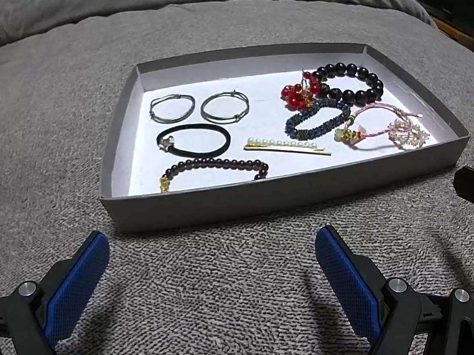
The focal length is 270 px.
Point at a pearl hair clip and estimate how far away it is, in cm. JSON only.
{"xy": [286, 147], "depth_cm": 20.1}
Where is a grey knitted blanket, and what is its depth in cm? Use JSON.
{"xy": [213, 305], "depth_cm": 11.9}
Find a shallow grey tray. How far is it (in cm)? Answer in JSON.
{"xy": [247, 202], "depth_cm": 14.6}
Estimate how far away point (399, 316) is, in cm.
5.0
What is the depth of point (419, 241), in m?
0.125
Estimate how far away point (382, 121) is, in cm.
21.6
